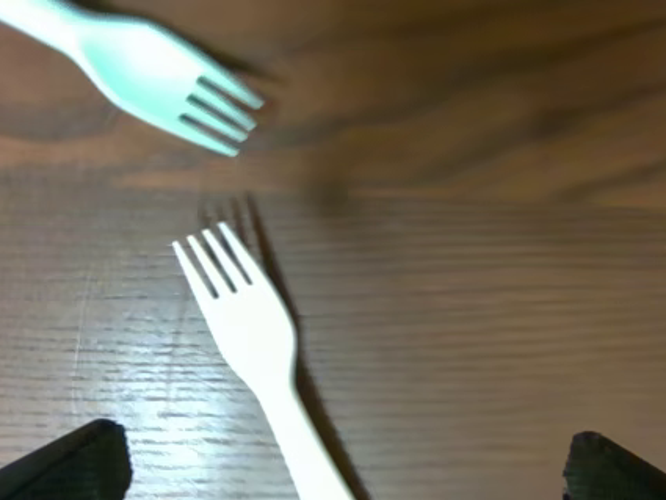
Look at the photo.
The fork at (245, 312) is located 8.7 centimeters from the end effector's fingertips.
